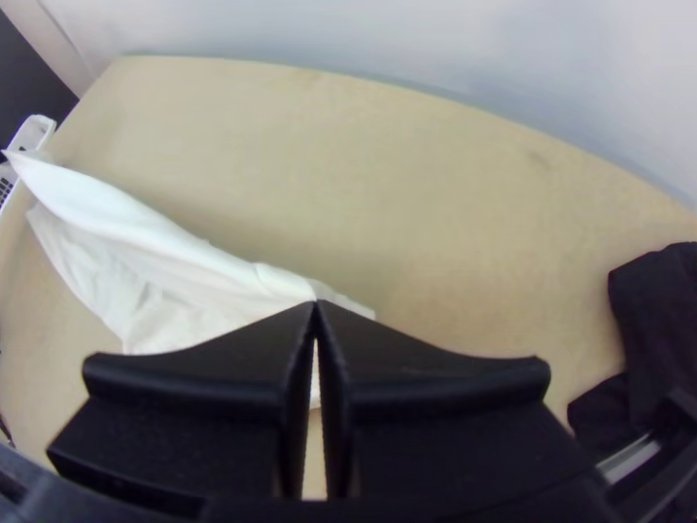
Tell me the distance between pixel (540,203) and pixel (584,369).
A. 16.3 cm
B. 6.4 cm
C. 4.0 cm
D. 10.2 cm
A. 16.3 cm
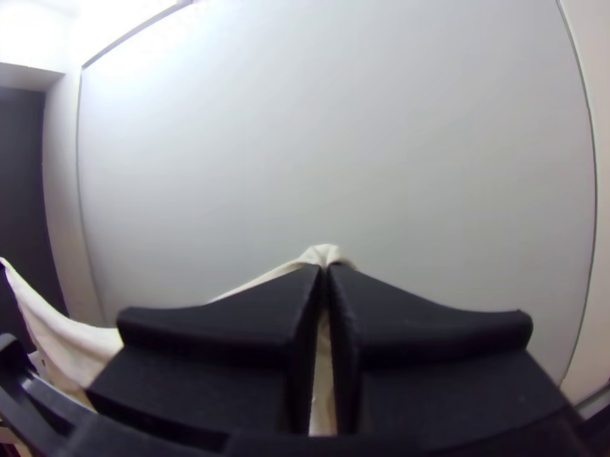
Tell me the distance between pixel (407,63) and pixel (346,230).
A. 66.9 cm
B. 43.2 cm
B. 43.2 cm
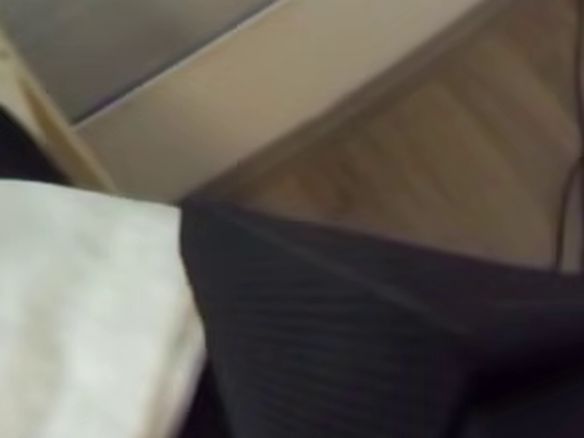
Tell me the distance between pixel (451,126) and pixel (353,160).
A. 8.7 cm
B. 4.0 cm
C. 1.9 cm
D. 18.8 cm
D. 18.8 cm
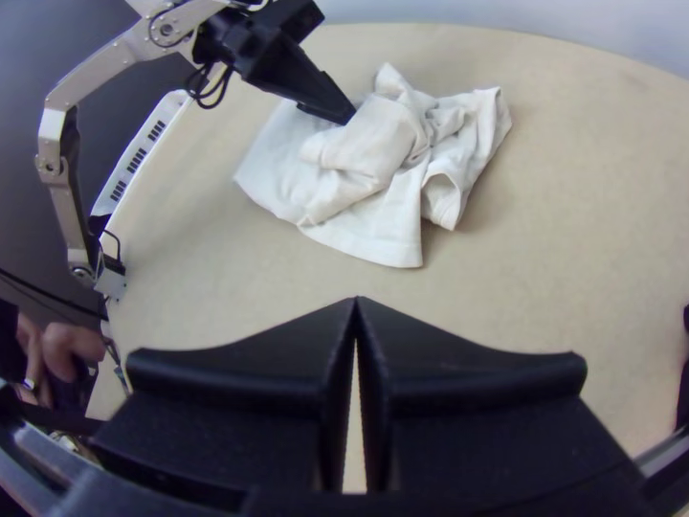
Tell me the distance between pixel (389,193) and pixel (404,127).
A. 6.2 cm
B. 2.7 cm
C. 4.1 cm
A. 6.2 cm
